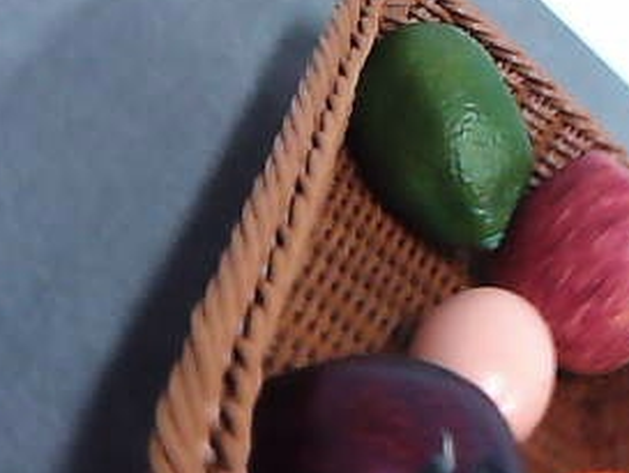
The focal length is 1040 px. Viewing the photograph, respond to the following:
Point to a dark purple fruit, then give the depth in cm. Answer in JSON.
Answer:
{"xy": [362, 453], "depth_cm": 20.1}

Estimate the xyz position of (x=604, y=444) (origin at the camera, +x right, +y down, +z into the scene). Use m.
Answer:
(0.103, 0.074, 0.364)

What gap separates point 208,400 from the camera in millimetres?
185

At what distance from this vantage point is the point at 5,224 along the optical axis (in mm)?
273

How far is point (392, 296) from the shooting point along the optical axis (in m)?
0.345

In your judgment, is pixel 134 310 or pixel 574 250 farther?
pixel 574 250

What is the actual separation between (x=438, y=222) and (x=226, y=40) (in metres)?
0.109

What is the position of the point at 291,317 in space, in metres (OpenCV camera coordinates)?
(-0.006, 0.023, 0.302)

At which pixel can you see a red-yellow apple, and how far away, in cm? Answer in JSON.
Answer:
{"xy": [604, 264], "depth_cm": 34.1}

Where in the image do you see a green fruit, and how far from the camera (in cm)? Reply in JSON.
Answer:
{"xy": [443, 134], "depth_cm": 34.8}

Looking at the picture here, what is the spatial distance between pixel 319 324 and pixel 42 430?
0.301 feet

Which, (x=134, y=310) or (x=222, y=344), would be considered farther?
(x=134, y=310)

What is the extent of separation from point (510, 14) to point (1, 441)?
0.495 m

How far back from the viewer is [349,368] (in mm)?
220

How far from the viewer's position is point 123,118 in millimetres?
330

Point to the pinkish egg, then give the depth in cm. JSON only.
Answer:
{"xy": [489, 347], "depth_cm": 29.3}

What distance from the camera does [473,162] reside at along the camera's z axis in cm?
34.9

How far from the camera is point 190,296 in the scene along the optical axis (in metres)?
0.299

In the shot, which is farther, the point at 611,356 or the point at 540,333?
the point at 611,356

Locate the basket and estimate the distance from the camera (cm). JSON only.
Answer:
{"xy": [284, 268], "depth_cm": 22.0}

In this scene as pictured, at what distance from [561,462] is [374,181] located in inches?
4.62

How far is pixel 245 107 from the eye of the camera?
0.377 metres
